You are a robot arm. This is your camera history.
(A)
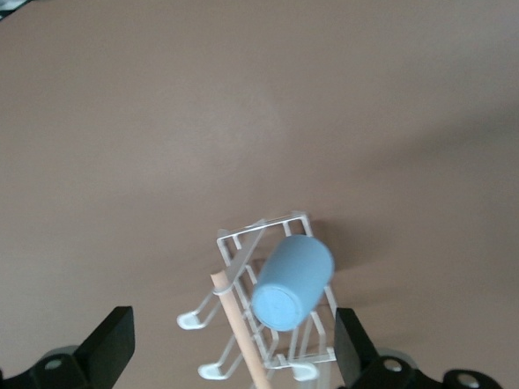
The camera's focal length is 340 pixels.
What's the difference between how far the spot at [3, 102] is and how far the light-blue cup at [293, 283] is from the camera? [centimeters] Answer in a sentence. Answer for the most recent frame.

The spot at [3, 102] is farther by 19.9 centimetres.

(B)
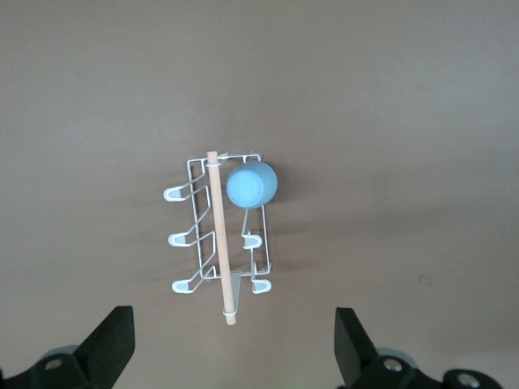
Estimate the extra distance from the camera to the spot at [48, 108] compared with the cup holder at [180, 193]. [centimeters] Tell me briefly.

About 12.8 centimetres further away.

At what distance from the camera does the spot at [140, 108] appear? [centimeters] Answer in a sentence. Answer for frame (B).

Its depth is about 61.8 centimetres.

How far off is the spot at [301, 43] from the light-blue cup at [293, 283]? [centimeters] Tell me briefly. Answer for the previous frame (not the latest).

~28.2 centimetres

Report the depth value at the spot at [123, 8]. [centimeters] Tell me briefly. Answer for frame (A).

About 45.2 centimetres.

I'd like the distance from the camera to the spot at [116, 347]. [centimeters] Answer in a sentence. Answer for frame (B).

The spot at [116, 347] sits about 13.0 centimetres away.

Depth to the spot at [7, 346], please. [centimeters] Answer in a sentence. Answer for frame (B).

It's about 67.9 centimetres away.

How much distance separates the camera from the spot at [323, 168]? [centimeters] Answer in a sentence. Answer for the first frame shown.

I'd say 44.5 centimetres.

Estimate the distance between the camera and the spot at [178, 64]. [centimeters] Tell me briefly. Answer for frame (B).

Depth: 60.7 centimetres.

